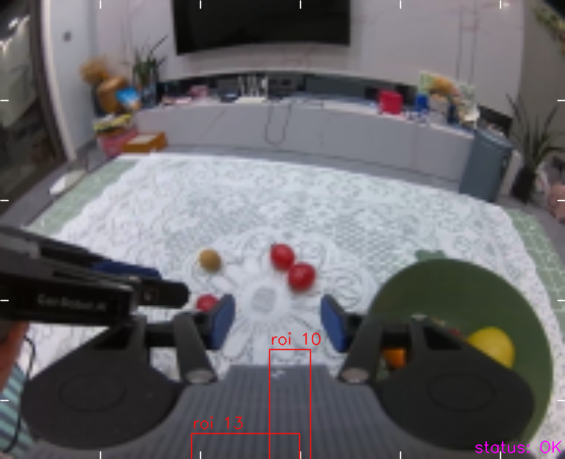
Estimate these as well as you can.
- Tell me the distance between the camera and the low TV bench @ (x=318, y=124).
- approximately 1.45 metres
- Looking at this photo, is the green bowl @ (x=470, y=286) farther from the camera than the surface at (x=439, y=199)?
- no
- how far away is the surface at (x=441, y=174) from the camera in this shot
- approximately 1.37 metres
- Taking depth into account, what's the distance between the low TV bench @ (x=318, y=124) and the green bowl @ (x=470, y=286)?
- approximately 1.43 metres
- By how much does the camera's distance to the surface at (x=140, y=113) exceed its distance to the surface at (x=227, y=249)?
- approximately 1.37 metres
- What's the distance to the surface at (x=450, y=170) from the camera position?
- approximately 1.33 metres
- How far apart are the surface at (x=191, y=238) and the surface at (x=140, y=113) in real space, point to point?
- approximately 1.94 metres
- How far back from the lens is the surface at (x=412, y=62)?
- approximately 1.21 metres
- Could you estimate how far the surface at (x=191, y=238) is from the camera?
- approximately 0.38 metres
